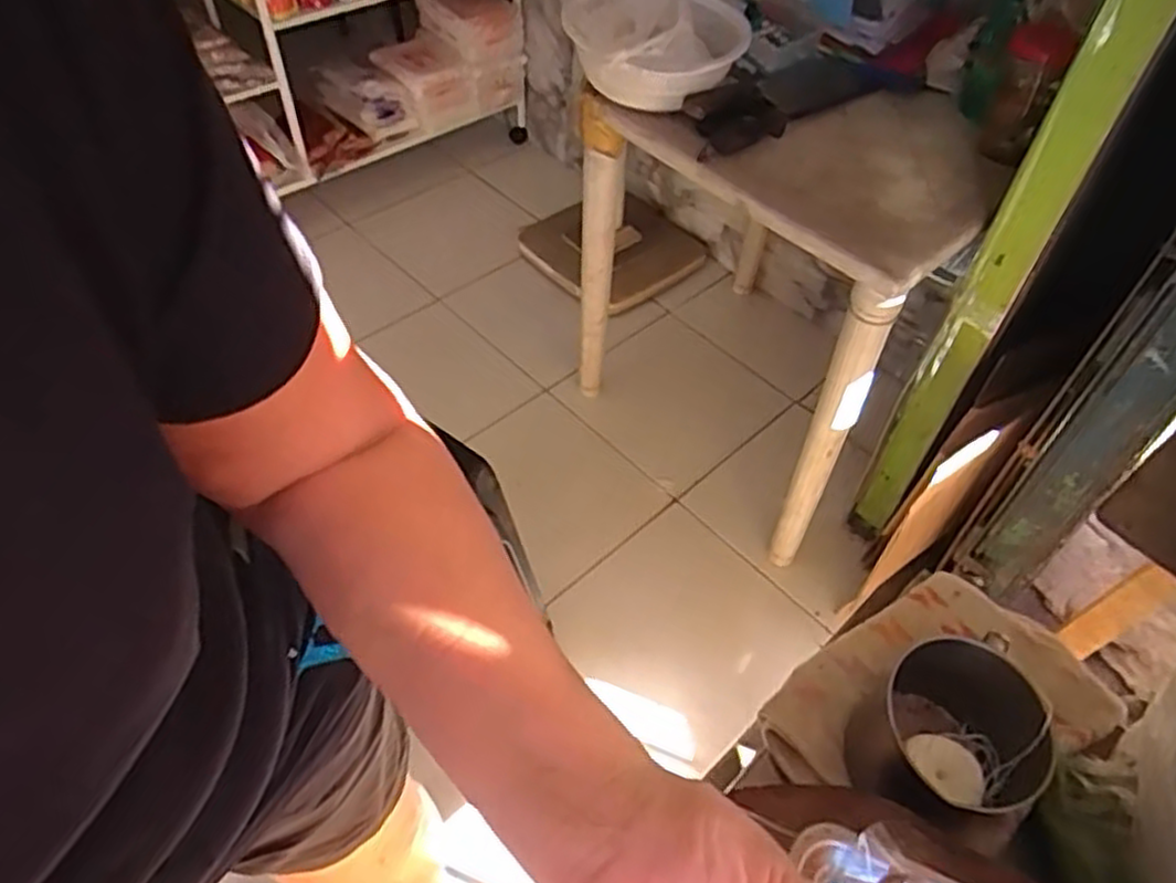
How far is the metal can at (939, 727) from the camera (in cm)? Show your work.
Edge pixels: (861, 700), (1043, 793)
Physical size ≈ 15.5 cm
Size in the image = √((1043 - 861)² + (793 - 700)²) = 204 px
Focal length ≈ 790 px
Distance from the camera = focal length × physical size / size in the image = 790 × 15.5 / 204 = 60.0 cm
